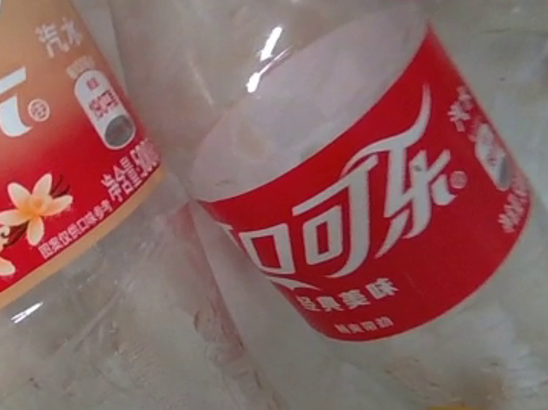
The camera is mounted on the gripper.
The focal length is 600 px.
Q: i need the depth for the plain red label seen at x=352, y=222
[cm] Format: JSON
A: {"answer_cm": 11.5}
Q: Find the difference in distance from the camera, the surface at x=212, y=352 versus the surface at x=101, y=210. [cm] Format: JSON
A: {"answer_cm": 2.5}
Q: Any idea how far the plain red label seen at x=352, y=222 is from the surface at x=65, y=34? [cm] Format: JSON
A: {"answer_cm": 6.1}
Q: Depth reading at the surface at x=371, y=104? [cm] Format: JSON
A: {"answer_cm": 10.9}
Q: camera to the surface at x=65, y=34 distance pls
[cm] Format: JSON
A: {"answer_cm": 9.1}
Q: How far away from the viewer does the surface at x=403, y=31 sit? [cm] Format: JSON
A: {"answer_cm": 11.4}
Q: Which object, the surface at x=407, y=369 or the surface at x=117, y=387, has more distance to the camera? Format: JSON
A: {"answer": "surface at x=407, y=369"}
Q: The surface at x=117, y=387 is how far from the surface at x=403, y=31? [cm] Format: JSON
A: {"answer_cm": 8.2}
